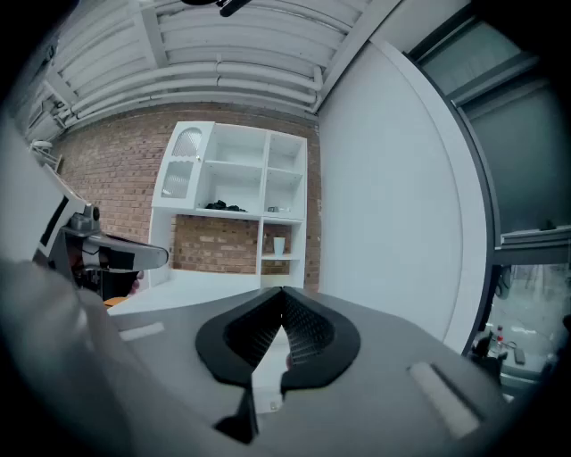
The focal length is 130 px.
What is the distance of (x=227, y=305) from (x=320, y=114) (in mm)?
1984

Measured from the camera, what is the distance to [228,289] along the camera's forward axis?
859 mm

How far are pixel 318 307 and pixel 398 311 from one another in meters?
0.788

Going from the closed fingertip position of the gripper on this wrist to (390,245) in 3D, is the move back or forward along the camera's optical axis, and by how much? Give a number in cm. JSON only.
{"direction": "forward", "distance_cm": 50.0}

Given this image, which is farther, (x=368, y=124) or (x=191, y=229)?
(x=191, y=229)

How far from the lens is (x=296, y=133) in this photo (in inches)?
53.24

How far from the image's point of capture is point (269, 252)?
113.9cm

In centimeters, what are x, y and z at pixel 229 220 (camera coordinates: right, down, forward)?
(-46.0, -3.6, 107.4)

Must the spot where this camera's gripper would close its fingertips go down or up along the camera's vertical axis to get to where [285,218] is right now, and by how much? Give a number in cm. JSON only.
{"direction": "up", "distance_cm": 9.2}

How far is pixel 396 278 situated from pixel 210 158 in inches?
54.18

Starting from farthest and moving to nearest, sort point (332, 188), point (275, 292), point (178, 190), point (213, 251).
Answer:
1. point (332, 188)
2. point (213, 251)
3. point (178, 190)
4. point (275, 292)

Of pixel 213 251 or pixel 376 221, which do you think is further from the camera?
pixel 213 251

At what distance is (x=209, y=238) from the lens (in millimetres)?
1014

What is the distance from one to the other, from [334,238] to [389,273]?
21.38 inches

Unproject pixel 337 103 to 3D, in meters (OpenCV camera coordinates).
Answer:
(0.530, -1.217, 1.046)

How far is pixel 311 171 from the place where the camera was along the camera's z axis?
4.384 feet

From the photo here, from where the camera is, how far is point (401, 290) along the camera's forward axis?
0.505 metres

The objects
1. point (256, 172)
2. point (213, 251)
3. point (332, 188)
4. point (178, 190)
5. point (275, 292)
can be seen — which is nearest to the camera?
point (275, 292)

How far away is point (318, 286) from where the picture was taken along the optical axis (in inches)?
48.97

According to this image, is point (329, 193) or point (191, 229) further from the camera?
point (329, 193)

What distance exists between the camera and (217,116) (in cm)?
112.6

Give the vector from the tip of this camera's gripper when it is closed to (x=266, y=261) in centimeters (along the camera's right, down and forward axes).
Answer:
(-15.4, 26.1, 101.9)

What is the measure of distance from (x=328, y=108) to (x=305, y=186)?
113.4 centimetres

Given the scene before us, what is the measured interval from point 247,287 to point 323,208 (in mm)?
975

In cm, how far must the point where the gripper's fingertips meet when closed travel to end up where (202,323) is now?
6.5

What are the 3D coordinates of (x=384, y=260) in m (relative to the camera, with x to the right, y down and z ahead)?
(0.542, 0.197, 0.633)

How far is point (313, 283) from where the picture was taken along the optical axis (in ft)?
4.046
